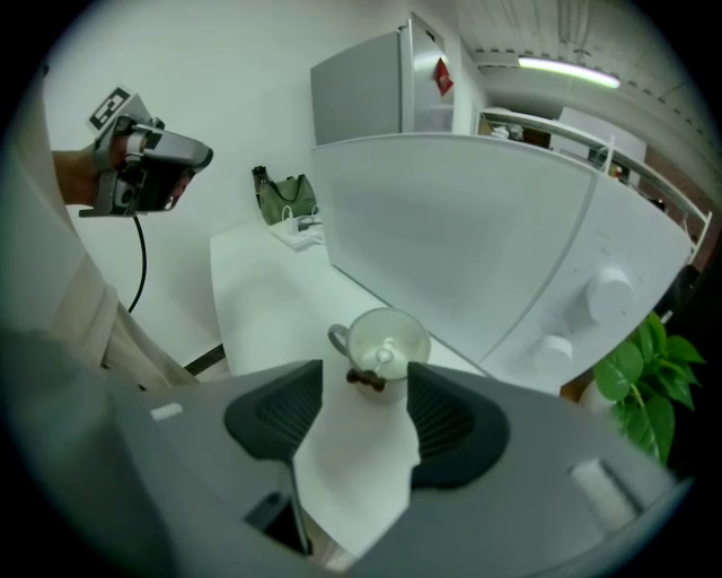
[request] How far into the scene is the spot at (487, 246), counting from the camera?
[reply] 0.128 metres
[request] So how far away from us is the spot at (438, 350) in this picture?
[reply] 0.232 metres
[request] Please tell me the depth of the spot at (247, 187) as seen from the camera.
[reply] 0.671 metres
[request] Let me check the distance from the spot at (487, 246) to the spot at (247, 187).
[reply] 0.966 metres
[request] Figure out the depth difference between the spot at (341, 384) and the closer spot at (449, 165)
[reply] 0.089 metres
